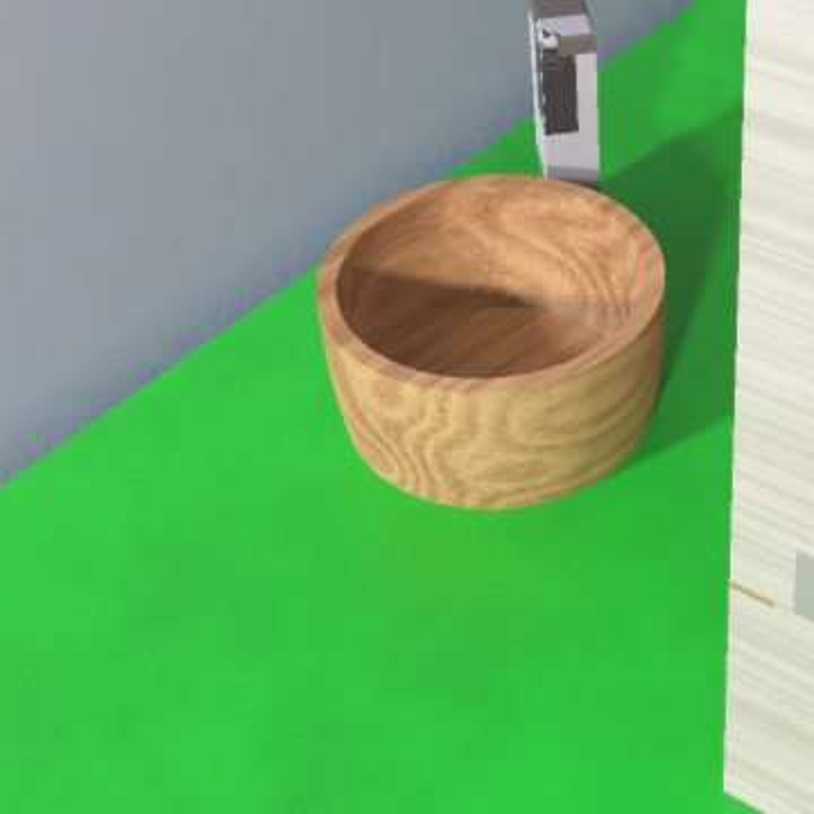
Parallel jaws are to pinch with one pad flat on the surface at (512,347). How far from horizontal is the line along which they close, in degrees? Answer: 90
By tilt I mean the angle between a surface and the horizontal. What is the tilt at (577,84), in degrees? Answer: 90
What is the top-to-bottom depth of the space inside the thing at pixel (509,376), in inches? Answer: 1.4
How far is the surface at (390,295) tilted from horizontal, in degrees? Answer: 85
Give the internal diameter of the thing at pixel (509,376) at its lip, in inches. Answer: 2.8
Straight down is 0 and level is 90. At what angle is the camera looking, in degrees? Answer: 48
